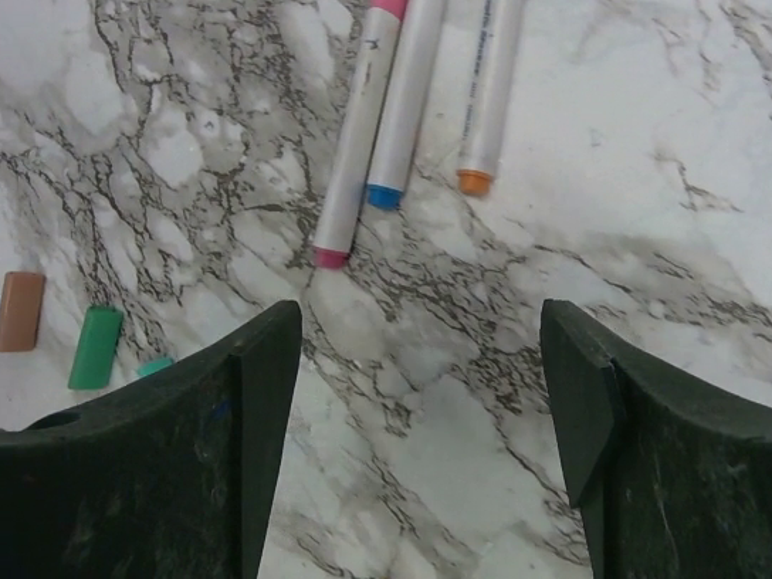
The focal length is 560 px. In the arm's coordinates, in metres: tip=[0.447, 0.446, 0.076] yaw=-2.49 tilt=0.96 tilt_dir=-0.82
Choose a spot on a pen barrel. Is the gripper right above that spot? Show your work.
Pen barrel: at (503, 17)
Spot straight below the gripper: (445, 303)
Offset right in the picture ≈ 0.022 m
Offset up in the picture ≈ 0.096 m
Picture right, in the arm's axes = (cos(yaw), sin(yaw)) = (cos(-2.49), sin(-2.49)) = (-0.795, -0.606)
Picture up, in the arm's axes = (-sin(yaw), cos(yaw)) = (0.606, -0.795)
Move = offset right · picture right + offset up · picture up = 0.022 · (-0.795, -0.606) + 0.096 · (0.606, -0.795) = (0.041, -0.090) m
Target = tip + move = (0.447, 0.446) + (0.041, -0.090) = (0.488, 0.356) m
Length of the move = √(0.041² + (-0.090)²) = 0.099 m
Lined up (within 0.02 m)? 0.099 ≥ 0.02, so no
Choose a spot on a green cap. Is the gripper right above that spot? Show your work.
Green cap: at (98, 338)
Spot straight below the gripper: (445, 303)
Offset right in the picture ≈ -0.132 m
Offset up in the picture ≈ -0.013 m
Picture right, in the arm's axes = (cos(yaw), sin(yaw)) = (cos(-2.49), sin(-2.49)) = (-0.795, -0.606)
Picture up, in the arm's axes = (-sin(yaw), cos(yaw)) = (0.606, -0.795)
Move = offset right · picture right + offset up · picture up = -0.132 · (-0.795, -0.606) + (-0.013) · (0.606, -0.795) = (0.097, 0.090) m
Target = tip + move = (0.447, 0.446) + (0.097, 0.090) = (0.544, 0.536) m
Length of the move = √(0.097² + 0.090²) = 0.132 m
Lined up (within 0.02 m)? 0.132 ≥ 0.02, so no
